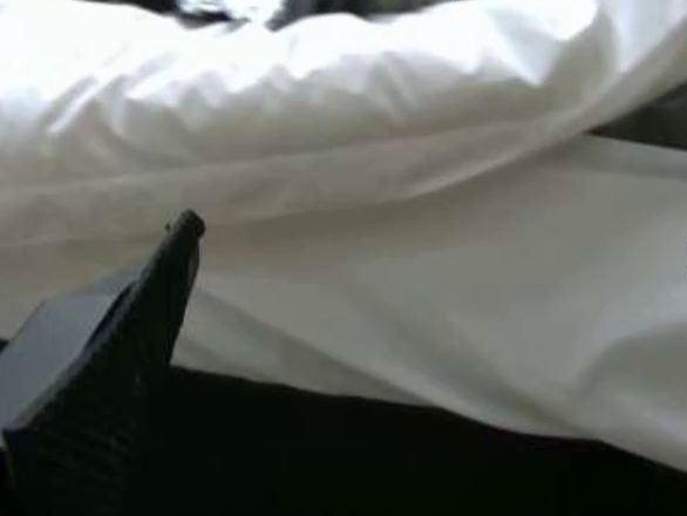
Report the point-to-point distance between pixel 470,101 and pixel 312,346. (Unit: centimeters) Leave out the unit.
Answer:
20.2
Report the point-to-point distance between pixel 405,29 and pixel 301,183. (Unit: centimeters) Leave out the unit.
Answer:
13.1
Report the point-to-point distance between pixel 60,504 and pixel 226,111. (Unit: centimeters) Leave out the unit.
Answer:
38.6
